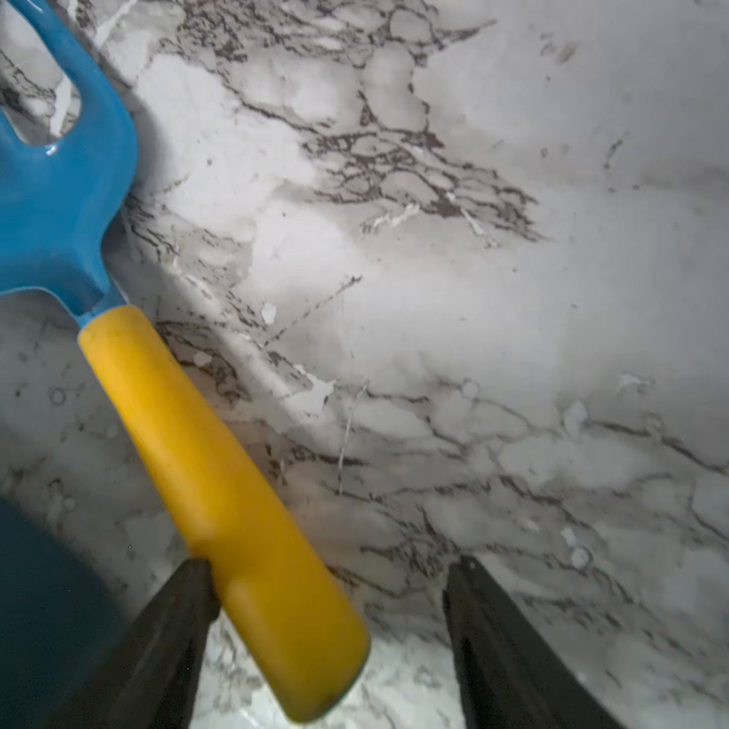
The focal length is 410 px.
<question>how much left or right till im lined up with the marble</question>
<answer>Right 51 mm</answer>
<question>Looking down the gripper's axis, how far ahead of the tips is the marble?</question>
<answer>48 mm</answer>
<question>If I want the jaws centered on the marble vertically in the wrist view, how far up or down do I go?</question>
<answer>Up 60 mm</answer>
